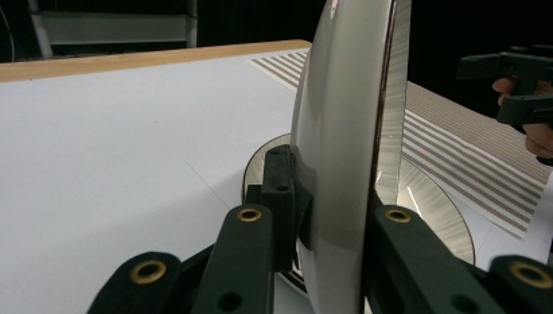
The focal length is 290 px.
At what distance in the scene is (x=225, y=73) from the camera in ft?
1.508

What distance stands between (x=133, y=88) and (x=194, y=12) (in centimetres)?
150.5

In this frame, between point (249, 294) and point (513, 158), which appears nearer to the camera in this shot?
point (249, 294)

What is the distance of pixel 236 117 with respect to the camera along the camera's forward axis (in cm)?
36.3

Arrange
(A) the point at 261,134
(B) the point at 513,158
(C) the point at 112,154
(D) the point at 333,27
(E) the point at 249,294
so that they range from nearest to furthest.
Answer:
(E) the point at 249,294
(D) the point at 333,27
(C) the point at 112,154
(A) the point at 261,134
(B) the point at 513,158

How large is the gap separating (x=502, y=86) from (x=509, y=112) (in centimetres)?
5.8

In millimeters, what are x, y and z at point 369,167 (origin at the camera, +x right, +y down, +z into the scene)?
(22, 3, 69)

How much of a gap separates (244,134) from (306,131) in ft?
0.853

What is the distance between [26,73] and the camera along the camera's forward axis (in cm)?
36.7

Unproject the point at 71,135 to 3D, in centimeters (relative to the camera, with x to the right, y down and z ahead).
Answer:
(-19.7, -2.1, 28.0)

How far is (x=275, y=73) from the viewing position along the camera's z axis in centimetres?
49.5

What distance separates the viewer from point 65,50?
1438mm

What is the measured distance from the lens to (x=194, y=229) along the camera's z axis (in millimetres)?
227

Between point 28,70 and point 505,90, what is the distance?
559 mm

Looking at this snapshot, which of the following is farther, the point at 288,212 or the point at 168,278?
the point at 288,212

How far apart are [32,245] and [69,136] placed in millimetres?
123

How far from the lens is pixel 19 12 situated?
126.1 centimetres

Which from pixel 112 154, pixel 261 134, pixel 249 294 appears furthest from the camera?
pixel 261 134

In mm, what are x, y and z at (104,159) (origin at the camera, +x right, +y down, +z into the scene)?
(-157, 2, 265)

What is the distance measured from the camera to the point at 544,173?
408mm

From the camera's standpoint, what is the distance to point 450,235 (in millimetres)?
233

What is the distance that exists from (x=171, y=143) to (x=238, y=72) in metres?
0.216

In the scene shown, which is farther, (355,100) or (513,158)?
(513,158)
